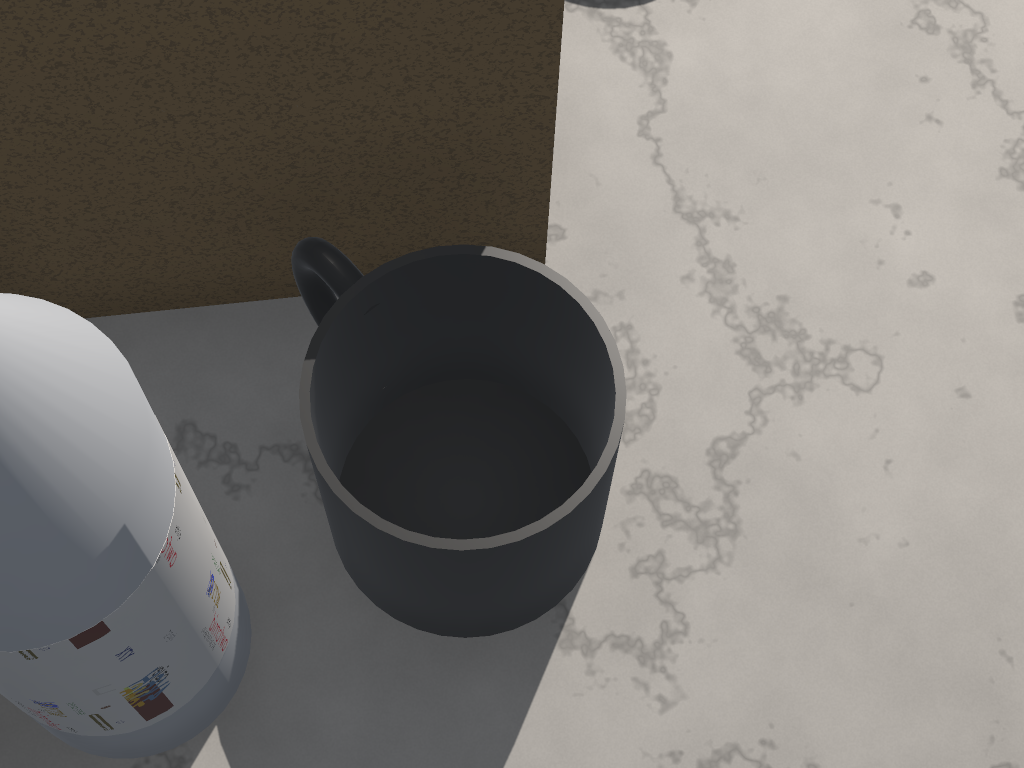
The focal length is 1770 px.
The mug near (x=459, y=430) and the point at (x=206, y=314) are 9.8 cm apart.
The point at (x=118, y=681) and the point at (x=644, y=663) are 17.9 cm apart.
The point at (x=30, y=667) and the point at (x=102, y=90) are 15.5 cm apart.
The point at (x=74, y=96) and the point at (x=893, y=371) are 28.9 cm apart.
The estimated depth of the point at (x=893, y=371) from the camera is 60.6 cm.
